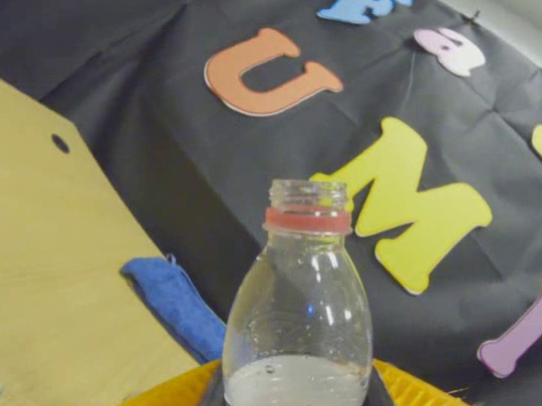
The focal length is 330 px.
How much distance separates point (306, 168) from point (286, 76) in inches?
12.84

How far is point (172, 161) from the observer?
0.73 metres

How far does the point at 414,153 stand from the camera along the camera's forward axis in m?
0.70

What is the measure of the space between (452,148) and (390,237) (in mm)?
314

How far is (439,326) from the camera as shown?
1.874ft

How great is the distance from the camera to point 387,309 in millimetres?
603

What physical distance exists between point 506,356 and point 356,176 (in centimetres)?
60.2

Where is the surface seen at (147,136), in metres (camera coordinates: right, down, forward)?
(-0.319, -0.194, 0.768)

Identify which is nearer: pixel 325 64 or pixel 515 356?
pixel 515 356

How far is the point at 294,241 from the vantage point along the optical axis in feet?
0.38

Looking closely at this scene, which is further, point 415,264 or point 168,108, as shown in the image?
point 168,108

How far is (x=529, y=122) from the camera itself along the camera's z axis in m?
0.72

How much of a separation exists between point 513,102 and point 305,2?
2.677ft

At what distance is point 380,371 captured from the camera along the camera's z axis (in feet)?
0.38

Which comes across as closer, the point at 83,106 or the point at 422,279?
the point at 422,279

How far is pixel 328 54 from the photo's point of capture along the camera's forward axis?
0.84m

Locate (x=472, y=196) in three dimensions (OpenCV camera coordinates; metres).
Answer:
(0.472, -0.023, 0.653)
